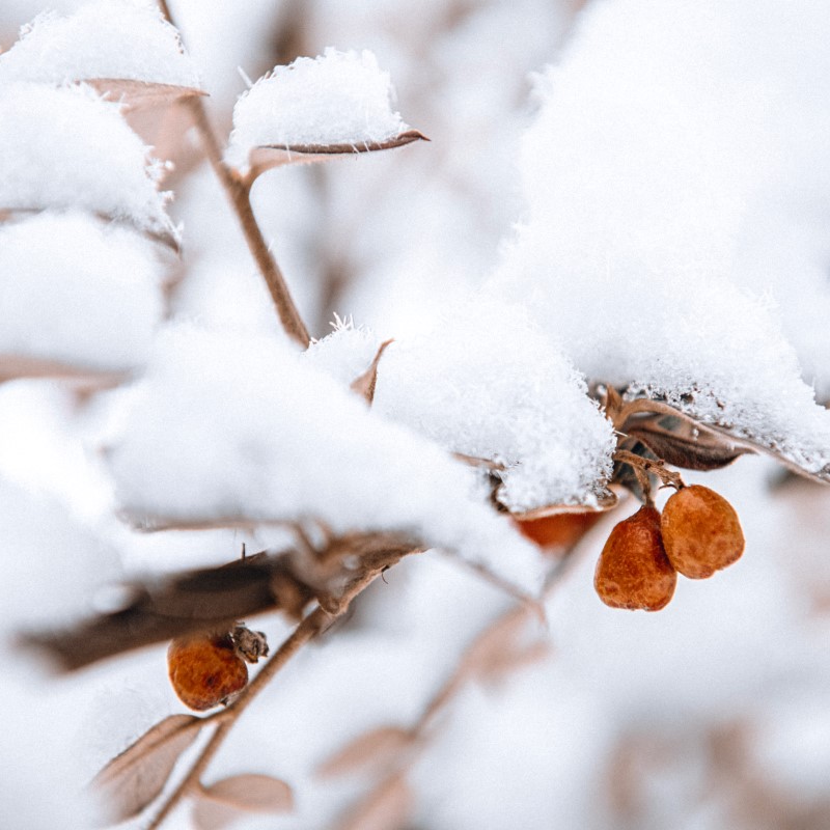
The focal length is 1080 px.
The leaf covered in snow located at column 316, row 113 is at a depth of 8.9 cm.
The range from the camera to the dried leaf located at column 723, row 443 is 8.7 cm.
The small orange fruit located at column 635, row 565 lies at roughly 8.7 cm from the camera.
The distance from the camera to the surface at column 131, row 356 is 7.0 cm.
